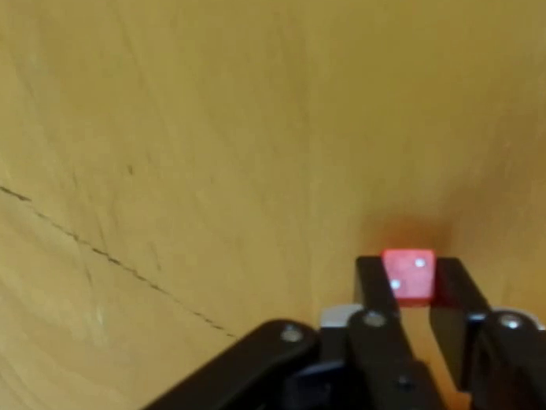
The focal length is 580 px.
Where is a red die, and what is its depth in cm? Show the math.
Pixel: (410, 276)
Endpoints: (408, 249), (408, 307)
Apparent span = 307 - 249 = 58 px
Physical span: about 1.7 cm
Distance = focal length * physical span / apparent span = 580 * 1.7 / 58 = 17.0 cm
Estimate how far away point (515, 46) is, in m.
0.142
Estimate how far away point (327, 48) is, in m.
0.147
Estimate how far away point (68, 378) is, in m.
0.234
